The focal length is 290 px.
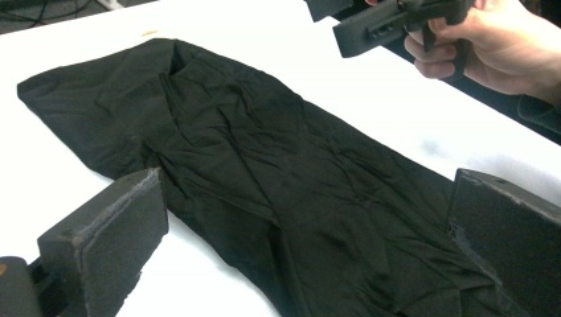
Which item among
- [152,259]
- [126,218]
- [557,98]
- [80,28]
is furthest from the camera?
[80,28]

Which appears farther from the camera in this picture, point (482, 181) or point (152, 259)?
point (152, 259)

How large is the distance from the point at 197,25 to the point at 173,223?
0.889ft

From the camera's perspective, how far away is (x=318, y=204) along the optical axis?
0.749 ft

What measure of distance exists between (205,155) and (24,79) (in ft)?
0.51

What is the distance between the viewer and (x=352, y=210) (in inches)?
9.06

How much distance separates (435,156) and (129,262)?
0.31m

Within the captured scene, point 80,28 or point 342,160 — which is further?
point 80,28

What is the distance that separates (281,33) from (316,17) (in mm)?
134

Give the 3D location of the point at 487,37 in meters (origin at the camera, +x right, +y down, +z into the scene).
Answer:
(0.148, -0.086, 0.202)

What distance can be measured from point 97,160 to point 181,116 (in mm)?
71

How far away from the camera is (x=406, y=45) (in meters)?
0.26

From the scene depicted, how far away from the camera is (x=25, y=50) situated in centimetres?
29.3

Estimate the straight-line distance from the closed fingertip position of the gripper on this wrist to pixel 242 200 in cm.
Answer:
9.6

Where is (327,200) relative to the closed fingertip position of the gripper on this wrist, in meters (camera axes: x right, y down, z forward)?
(0.029, 0.028, 0.120)

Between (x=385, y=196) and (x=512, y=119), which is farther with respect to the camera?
(x=512, y=119)

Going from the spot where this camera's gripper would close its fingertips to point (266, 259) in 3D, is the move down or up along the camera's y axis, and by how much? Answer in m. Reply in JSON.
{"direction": "down", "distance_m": 0.059}

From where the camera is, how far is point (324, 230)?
21.4cm

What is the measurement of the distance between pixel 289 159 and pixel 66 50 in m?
0.27

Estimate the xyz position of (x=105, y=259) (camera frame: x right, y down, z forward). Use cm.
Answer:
(-3.5, 2.1, 5.8)

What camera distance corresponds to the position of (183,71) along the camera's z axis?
26.8 centimetres

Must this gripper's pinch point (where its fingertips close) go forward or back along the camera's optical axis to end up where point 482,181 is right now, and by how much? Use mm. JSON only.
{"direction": "back", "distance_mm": 35}

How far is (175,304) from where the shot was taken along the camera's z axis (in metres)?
0.16

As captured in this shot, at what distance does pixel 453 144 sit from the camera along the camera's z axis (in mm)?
321

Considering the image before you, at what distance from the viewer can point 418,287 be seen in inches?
7.92

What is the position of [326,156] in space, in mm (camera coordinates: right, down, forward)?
(43, -1, 262)

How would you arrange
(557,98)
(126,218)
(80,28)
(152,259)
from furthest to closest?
(80,28), (557,98), (152,259), (126,218)
